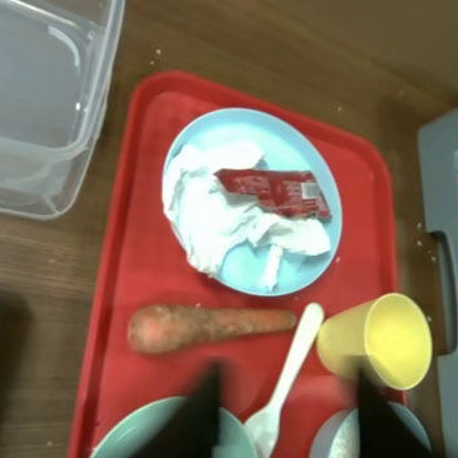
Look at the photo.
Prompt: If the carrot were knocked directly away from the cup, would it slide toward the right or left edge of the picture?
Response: Left.

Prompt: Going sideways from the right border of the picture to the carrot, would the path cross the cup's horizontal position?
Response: Yes.

